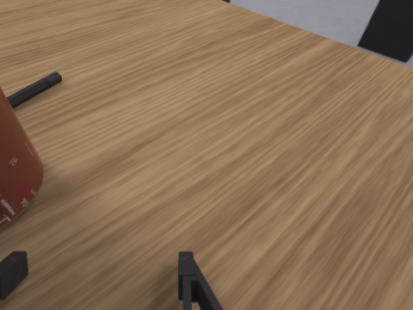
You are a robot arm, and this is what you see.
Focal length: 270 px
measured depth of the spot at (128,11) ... 0.31 meters.
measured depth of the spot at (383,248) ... 0.13 meters.
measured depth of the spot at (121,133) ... 0.17 meters.
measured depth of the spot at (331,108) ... 0.20 meters.
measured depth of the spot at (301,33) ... 0.29 meters.
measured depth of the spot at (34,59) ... 0.23 meters.
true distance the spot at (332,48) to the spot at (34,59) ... 0.28 meters.
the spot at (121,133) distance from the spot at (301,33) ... 0.23 meters.
